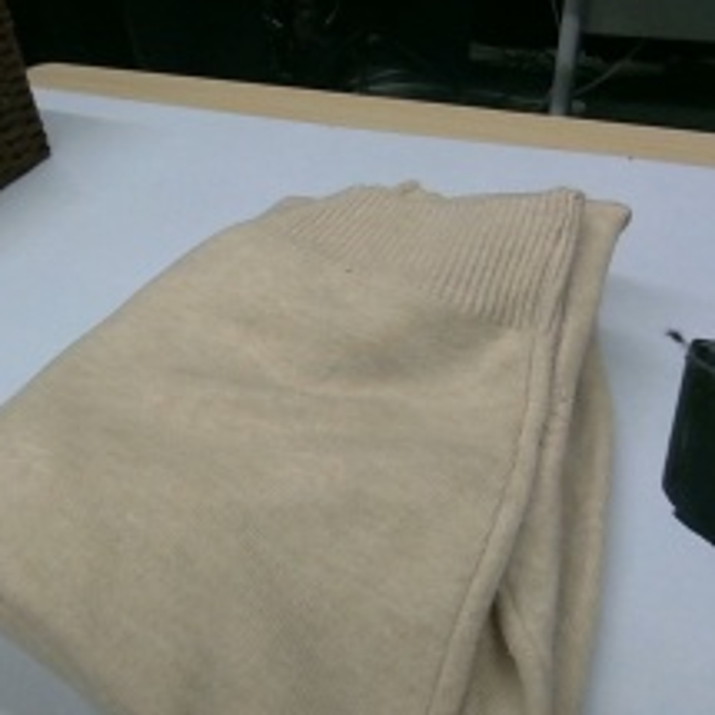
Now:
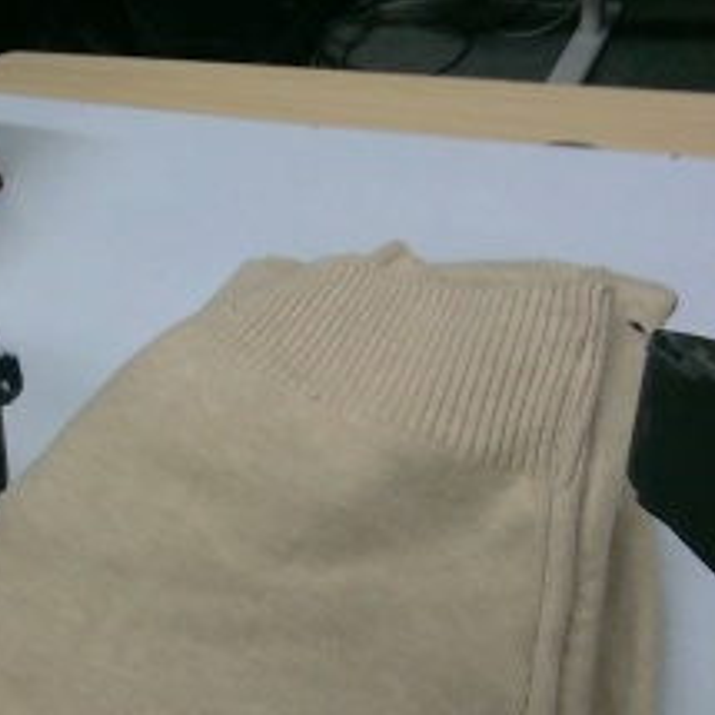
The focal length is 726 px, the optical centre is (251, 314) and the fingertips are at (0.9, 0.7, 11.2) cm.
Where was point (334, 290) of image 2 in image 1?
[362, 206]
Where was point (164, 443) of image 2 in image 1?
[223, 299]
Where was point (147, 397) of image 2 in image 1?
[210, 269]
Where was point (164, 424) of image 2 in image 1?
[224, 285]
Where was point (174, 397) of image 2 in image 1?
[233, 268]
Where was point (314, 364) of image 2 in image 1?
[348, 249]
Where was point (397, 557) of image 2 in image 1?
[411, 384]
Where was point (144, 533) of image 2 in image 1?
[208, 357]
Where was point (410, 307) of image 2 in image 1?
[424, 217]
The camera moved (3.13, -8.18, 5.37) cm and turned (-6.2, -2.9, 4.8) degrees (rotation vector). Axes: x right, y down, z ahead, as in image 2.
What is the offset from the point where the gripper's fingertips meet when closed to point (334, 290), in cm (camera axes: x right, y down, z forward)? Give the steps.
Match in image 1: (362, 206)
Lens distortion: small
Corrected for the turn = (362, 206) rotated by (6.2, 2.9, -4.8) degrees = (390, 112)
Shift in y = 112 - 290 = -178 px
Pixels from centre = 112 - 314 = -202 px
Depth = (focal length · move down - pixels from centre · move ahead) / shift = (726 · (-8.18) - (-202) · 5.37) / (-178) = (-5938.68 - (-1084.74)) / (-178) = -4853.94 / (-178) = 27.3 cm
Right of the camera = (x - centre x) · depth / focal length = (334 - 251) · 27.3 / 726 = 3.1 cm
Down from the camera = (y - centre y) · depth / focal length = (290 - 314) · 27.3 / 726 = -0.9 cm
Offset = (right, down, depth) - fingertips = (3.1, -0.9, 27.3) - (0.9, 0.7, 11.2) = (2.2, -1.6, 16.1) cm
Between the fingers? no
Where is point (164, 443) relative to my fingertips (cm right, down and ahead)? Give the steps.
Match in image 1: (223, 299)
Lens distortion: small
Corrected for the turn = (223, 299) rotated by (6.2, 2.9, -4.8) degrees = (255, 221)
Shift in y = 221 - 443 = -222 px
Pixels from centre = 221 - 314 = -93 px
Depth = (focal length · move down - pixels from centre · move ahead) / shift = (726 · (-8.18) - (-93) · 5.37) / (-222) = (-5938.68 - (-499.41)) / (-222) = -5439.27 / (-222) = 24.5 cm
Right of the camera = (x - centre x) · depth / focal length = (164 - 251) · 24.5 / 726 = -2.9 cm
Down from the camera = (y - centre y) · depth / focal length = (443 - 314) · 24.5 / 726 = 4.4 cm
Offset = (right, down, depth) - fingertips = (-2.9, 4.4, 24.5) - (0.9, 0.7, 11.2) = (-3.8, 3.7, 13.3) cm
Between the fingers? no
